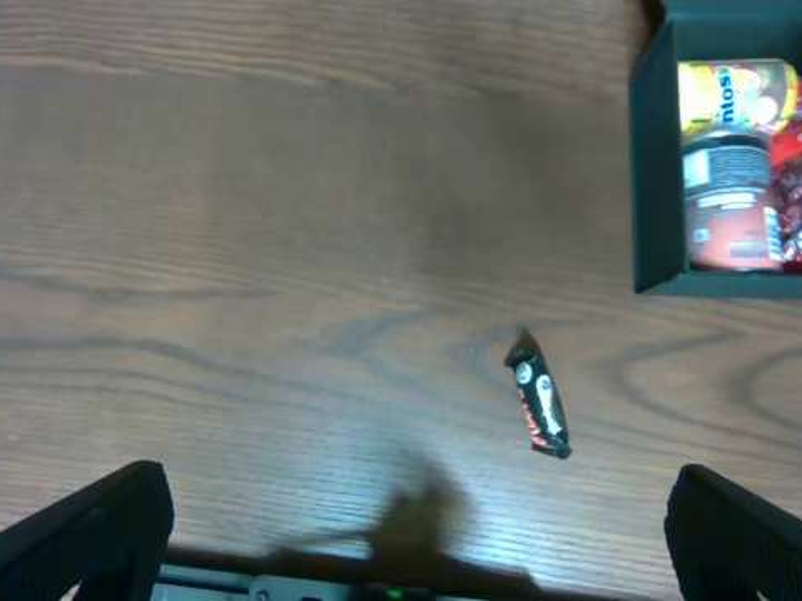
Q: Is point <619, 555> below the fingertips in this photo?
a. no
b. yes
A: b
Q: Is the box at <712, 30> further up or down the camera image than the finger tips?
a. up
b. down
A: a
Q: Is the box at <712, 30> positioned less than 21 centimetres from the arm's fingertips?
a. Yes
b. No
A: b
